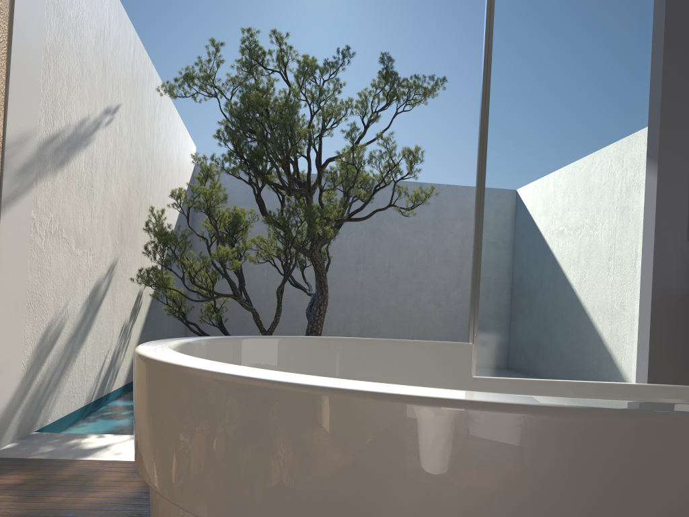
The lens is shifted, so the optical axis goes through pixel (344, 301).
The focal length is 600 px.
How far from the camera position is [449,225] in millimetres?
9029

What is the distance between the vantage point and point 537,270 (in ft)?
10.0

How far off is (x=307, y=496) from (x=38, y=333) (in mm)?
3288

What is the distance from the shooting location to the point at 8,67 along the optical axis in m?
2.78

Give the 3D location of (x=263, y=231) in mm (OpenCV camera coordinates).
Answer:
(-1188, -1032, 8718)

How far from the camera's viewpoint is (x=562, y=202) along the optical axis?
10.1ft

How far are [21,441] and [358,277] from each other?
6.18m

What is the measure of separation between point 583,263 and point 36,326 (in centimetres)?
295

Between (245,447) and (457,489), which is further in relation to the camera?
(245,447)

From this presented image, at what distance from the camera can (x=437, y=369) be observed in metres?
1.27

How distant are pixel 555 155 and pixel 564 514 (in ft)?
9.70

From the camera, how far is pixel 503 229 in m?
3.04

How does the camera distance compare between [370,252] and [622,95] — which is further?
[370,252]

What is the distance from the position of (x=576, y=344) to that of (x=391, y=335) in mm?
5871

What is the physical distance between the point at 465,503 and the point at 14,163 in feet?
10.1

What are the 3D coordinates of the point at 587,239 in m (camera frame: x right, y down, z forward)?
(1.26, -0.32, 3.09)

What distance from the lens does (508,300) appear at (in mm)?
3037

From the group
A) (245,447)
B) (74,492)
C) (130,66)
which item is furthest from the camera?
(130,66)

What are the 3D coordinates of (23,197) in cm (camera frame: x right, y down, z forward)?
(-162, -52, 300)

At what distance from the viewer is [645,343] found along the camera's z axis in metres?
3.03

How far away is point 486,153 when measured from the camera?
302cm

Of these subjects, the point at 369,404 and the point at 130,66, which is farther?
the point at 130,66

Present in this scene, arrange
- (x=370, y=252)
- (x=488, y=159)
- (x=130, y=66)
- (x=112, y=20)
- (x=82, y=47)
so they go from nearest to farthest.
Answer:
(x=488, y=159)
(x=82, y=47)
(x=112, y=20)
(x=130, y=66)
(x=370, y=252)
